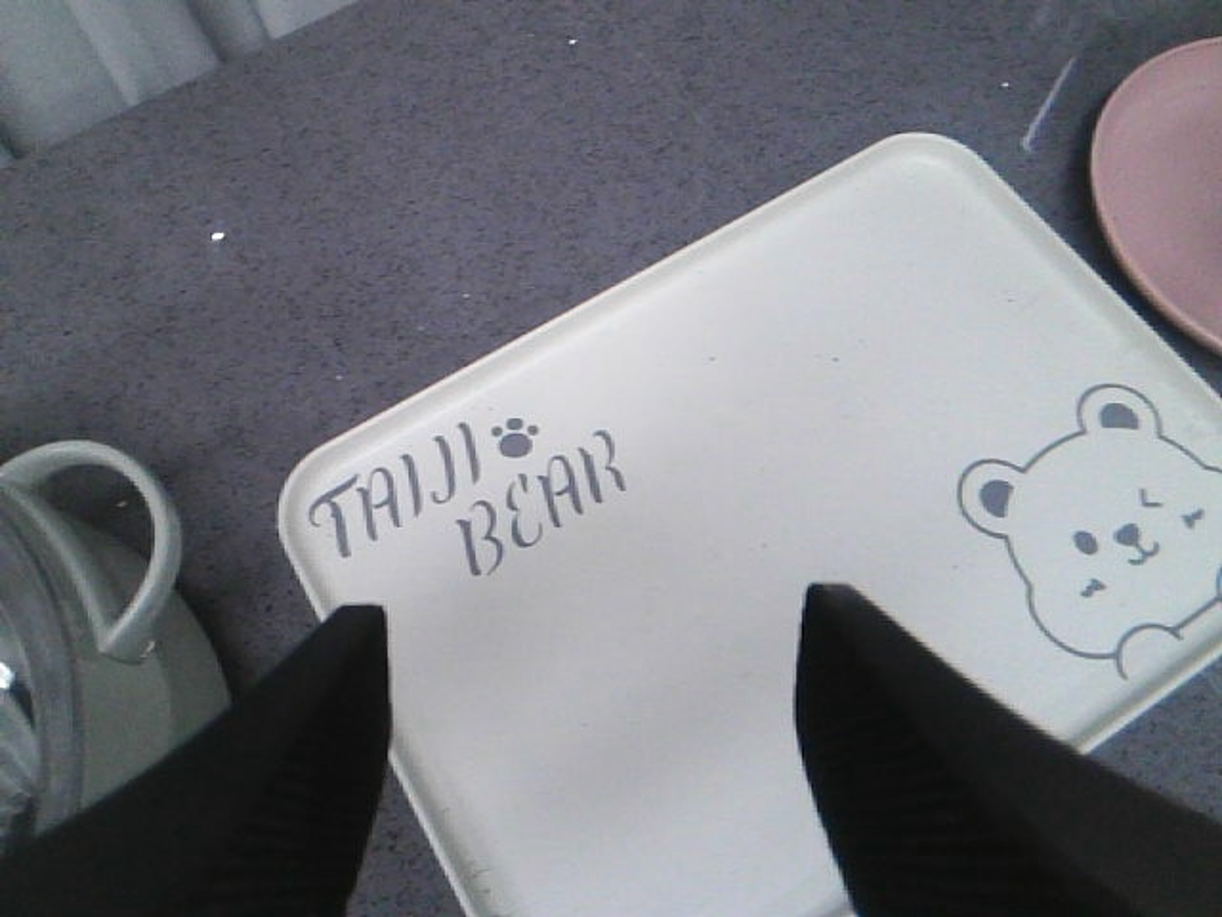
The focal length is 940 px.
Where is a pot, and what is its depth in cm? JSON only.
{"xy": [111, 677], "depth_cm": 27.5}
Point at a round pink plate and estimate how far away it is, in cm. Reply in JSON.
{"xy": [1156, 153], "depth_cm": 47.0}
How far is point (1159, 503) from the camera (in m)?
0.405
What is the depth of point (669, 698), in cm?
37.8
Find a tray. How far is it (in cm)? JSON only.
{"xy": [881, 390], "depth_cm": 43.0}
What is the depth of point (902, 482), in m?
0.413
